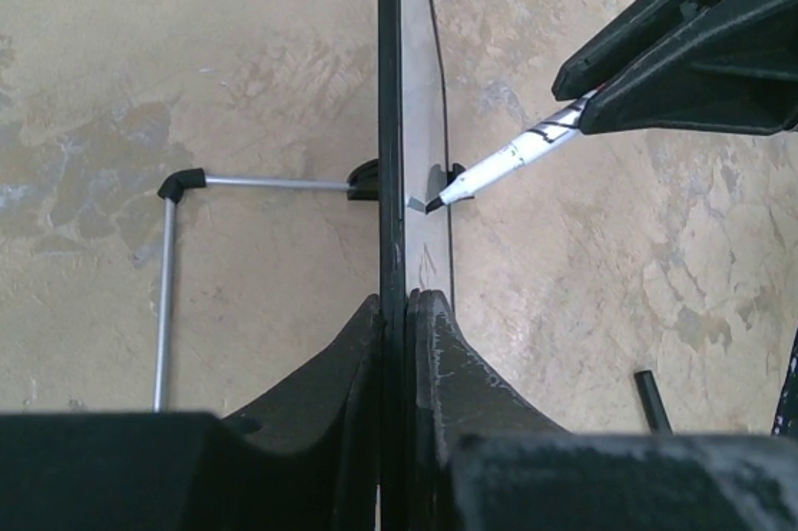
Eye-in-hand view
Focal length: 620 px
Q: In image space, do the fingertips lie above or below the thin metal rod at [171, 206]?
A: below
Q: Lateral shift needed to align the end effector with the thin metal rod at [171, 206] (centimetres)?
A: left by 13.1
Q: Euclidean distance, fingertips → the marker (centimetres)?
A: 7.7
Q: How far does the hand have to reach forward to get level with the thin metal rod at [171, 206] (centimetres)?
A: 12.9
